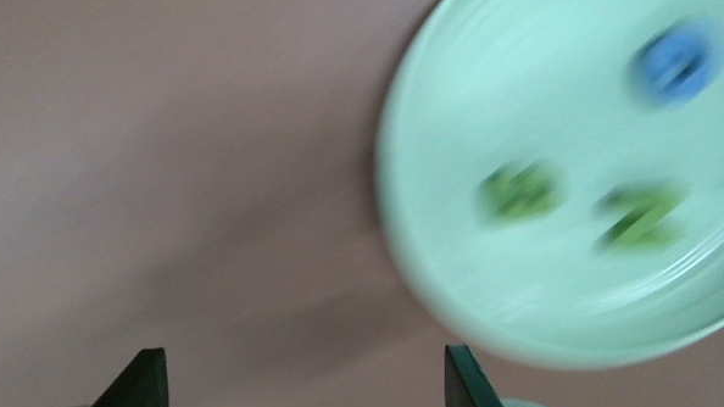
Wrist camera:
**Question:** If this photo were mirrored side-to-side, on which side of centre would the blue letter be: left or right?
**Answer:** Left

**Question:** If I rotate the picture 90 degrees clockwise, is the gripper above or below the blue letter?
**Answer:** Above

